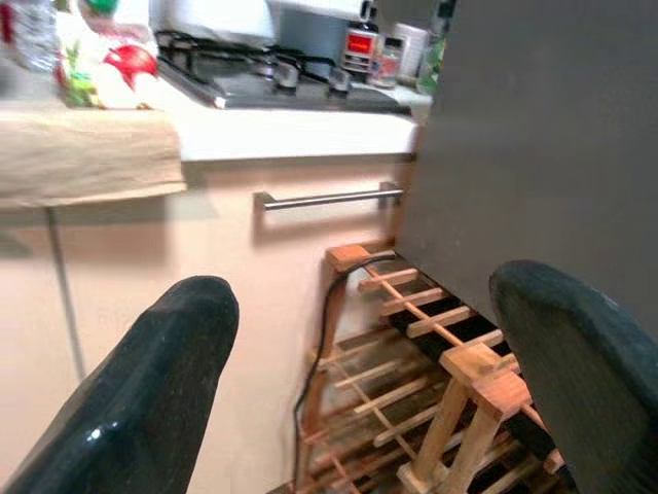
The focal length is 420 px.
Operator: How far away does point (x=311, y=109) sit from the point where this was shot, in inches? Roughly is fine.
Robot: 19 inches.
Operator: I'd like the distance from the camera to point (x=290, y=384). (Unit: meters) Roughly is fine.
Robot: 0.66 meters.
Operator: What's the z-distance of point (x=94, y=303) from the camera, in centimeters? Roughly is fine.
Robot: 40 centimeters.
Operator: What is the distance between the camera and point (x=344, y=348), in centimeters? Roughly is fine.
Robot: 64 centimeters.
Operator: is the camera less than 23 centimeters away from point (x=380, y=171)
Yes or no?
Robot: No.
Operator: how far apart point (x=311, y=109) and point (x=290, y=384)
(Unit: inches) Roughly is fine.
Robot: 16 inches.
